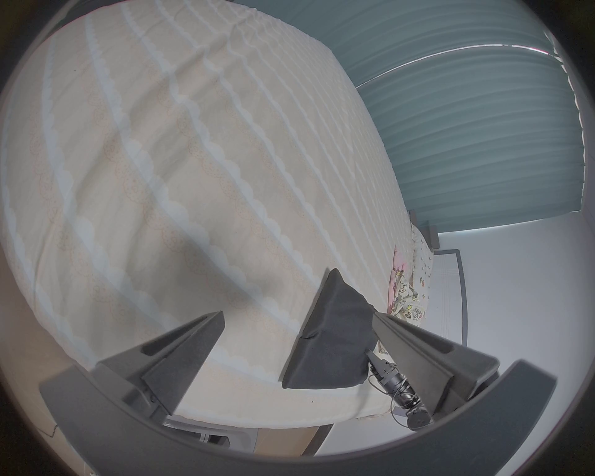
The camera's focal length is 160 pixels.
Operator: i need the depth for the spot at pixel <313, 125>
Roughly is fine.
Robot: That's 30cm.
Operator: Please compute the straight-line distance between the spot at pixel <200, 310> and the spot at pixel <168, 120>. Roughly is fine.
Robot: My estimate is 19cm.
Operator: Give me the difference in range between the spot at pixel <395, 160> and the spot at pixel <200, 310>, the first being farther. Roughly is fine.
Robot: Approximately 113cm.
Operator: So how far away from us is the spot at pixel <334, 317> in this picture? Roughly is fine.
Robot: About 24cm.
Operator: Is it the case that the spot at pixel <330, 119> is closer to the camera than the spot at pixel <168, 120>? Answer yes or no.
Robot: No.
